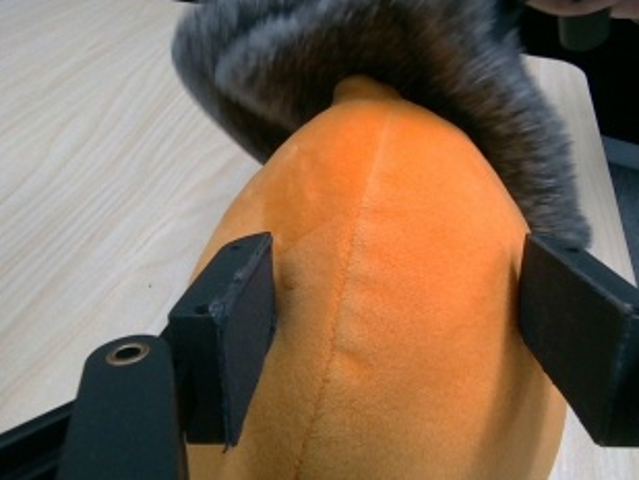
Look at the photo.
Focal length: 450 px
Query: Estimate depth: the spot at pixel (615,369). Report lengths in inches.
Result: 2.4
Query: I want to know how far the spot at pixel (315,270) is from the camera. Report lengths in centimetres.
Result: 8.4
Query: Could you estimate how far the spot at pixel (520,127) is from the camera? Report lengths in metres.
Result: 0.129
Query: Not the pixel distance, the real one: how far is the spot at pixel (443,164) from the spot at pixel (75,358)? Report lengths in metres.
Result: 0.182
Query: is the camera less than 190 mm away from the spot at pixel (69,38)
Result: No
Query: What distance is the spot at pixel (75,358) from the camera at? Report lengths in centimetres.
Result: 20.1
